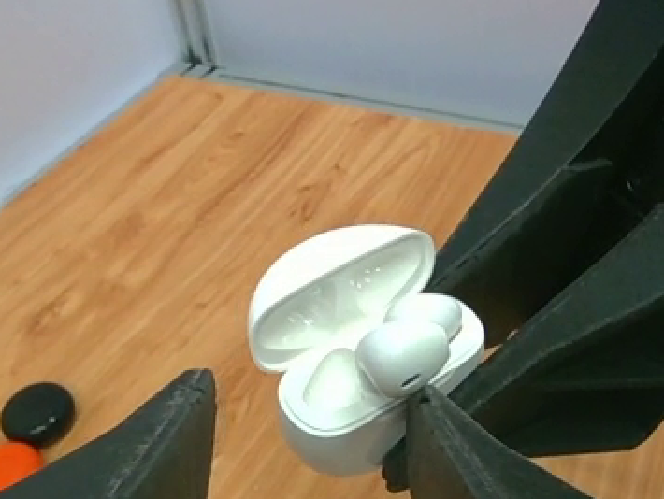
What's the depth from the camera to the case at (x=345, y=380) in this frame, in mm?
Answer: 147 millimeters or so.
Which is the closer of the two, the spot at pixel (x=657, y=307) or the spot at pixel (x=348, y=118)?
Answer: The spot at pixel (x=657, y=307) is closest.
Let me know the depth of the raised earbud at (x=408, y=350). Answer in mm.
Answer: Looks like 144 millimeters.
